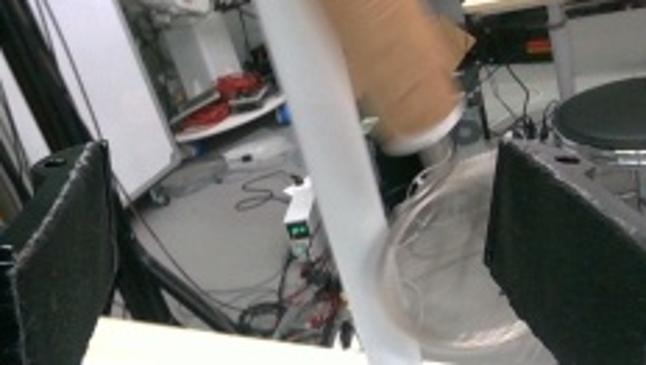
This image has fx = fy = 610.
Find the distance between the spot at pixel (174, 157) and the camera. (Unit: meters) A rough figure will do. approx. 2.7m
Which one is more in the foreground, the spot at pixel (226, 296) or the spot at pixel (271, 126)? the spot at pixel (226, 296)
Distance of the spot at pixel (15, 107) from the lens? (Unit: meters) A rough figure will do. approx. 1.4m
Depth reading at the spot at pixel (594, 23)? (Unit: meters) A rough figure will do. approx. 1.7m
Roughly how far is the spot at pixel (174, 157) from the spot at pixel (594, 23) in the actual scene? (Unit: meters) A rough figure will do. approx. 1.7m
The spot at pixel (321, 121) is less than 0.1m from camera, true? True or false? false
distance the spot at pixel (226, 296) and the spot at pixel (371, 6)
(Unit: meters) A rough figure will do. approx. 1.7m
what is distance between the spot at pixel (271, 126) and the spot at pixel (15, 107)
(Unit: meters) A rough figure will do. approx. 1.6m
